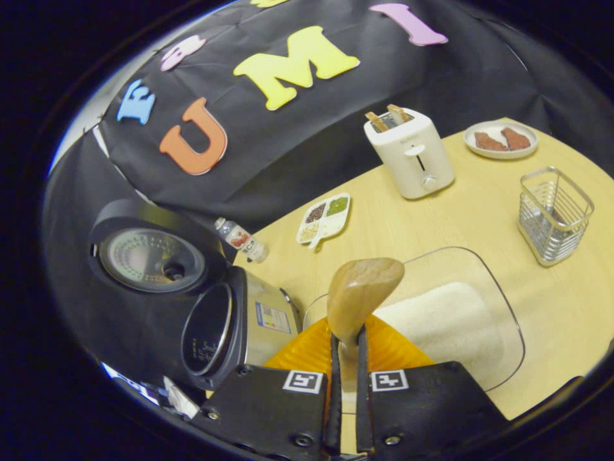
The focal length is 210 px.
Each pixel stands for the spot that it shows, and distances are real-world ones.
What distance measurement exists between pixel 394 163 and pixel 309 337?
342mm

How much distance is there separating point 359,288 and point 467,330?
0.215m

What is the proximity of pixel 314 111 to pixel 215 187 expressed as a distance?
52.8cm

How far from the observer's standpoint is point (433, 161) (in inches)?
11.86

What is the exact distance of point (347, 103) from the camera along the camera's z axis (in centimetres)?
55.2

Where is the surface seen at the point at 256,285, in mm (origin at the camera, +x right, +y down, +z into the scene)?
(-83, 98, 316)

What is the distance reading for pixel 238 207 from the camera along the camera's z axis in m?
0.869

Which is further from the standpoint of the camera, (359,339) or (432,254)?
(432,254)

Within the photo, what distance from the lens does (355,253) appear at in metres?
0.414

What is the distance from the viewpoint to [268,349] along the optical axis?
229mm

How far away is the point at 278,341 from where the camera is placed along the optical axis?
25.3cm

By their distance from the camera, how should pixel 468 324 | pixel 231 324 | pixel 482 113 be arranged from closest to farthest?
1. pixel 468 324
2. pixel 231 324
3. pixel 482 113

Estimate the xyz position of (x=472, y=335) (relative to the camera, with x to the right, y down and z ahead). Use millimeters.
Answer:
(192, 147, 157)

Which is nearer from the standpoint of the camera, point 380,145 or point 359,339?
point 359,339

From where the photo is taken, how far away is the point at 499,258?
19.2 centimetres

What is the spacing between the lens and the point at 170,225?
23.8cm

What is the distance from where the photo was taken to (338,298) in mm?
97

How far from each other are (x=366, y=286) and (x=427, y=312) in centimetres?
21.7

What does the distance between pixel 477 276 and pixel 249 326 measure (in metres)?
0.319

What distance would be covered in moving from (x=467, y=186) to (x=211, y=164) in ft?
2.852

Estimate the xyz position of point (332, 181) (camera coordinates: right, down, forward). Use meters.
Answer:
(0.091, -0.210, 0.756)

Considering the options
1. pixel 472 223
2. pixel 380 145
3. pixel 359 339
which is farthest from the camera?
pixel 380 145

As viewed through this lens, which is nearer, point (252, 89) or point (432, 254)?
point (432, 254)
